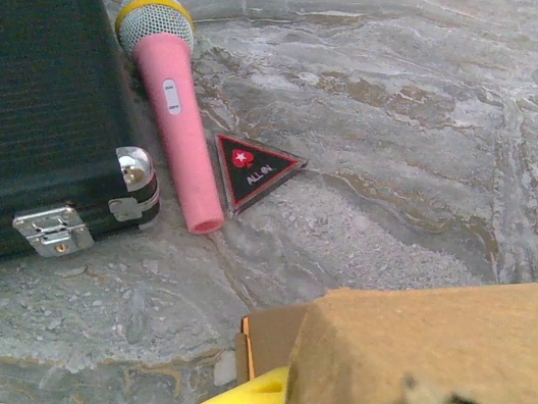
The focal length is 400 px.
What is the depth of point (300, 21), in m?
0.356
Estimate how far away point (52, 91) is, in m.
0.193
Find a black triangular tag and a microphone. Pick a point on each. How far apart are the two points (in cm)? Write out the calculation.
Black triangular tag: at (255, 168), depth ≈ 26.7 cm
Microphone: at (153, 26), depth ≈ 25.6 cm
Offset in the image plane ≈ 11.1 cm
Depth offset = 26.7 − 25.6 = 1.1 cm
Distance = √(offset in the image plane² + depth offset²) = √(11.1² + 1.1²) = 11.2 cm
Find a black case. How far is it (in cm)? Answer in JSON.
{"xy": [60, 171], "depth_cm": 17.9}
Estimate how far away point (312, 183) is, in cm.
28.1
